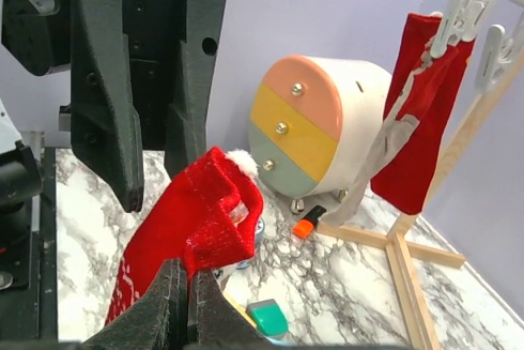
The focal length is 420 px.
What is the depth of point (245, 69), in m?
0.846
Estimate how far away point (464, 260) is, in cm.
74.0
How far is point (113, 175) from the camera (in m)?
0.181
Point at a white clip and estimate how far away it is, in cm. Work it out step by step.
Location: (501, 51)
Endpoints: (486, 34), (515, 59)
Size in pixels = sqrt((515 - 486)^2 + (59 - 34)^2) = 38 px
Actual size: about 2.9 cm
Depth = focal length * actual size / size in pixels = 420 * 2.9 / 38 = 32.1 cm
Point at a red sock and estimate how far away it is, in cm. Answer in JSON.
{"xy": [189, 226], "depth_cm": 15.4}
